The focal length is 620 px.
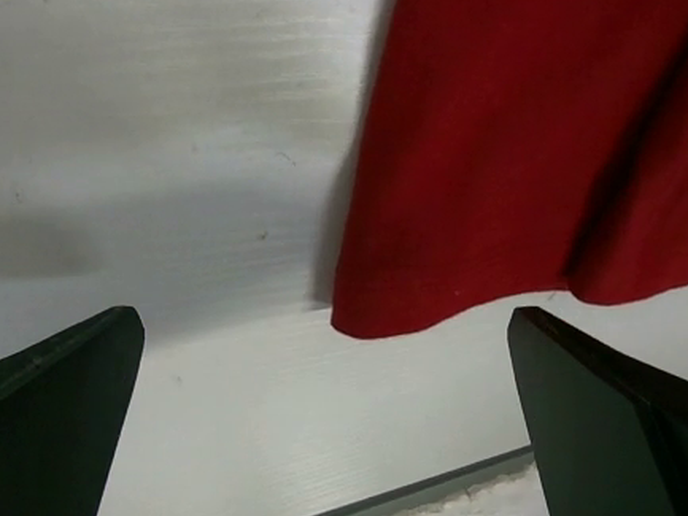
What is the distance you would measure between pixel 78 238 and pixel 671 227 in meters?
0.201

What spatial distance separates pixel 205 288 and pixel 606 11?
5.11 inches

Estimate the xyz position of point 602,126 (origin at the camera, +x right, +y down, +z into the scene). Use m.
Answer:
(0.078, -0.040, 0.186)

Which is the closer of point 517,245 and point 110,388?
point 110,388

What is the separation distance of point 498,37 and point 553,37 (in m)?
0.017

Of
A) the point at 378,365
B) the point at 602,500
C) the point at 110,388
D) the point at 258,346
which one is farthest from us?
the point at 378,365

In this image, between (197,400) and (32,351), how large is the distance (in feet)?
0.305

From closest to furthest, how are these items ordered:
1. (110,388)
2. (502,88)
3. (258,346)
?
(110,388)
(502,88)
(258,346)

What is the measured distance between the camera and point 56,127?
5.12 inches

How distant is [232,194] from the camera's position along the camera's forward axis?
0.157 m

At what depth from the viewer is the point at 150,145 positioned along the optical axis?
0.460 feet

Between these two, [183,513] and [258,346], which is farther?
[183,513]

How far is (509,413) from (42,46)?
0.245 metres

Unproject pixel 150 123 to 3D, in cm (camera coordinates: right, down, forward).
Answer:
(-4.3, -3.0, 13.7)

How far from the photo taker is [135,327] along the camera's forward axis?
0.489ft

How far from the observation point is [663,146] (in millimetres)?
189

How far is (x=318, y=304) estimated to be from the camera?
0.635 ft

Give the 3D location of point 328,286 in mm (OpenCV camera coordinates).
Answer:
(-5, 8, 190)

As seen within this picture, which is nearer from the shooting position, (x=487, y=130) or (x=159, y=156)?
(x=159, y=156)

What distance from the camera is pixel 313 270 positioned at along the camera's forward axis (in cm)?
18.4

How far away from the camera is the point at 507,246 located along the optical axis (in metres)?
0.201

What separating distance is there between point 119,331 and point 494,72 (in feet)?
0.365

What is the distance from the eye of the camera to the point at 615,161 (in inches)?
7.81
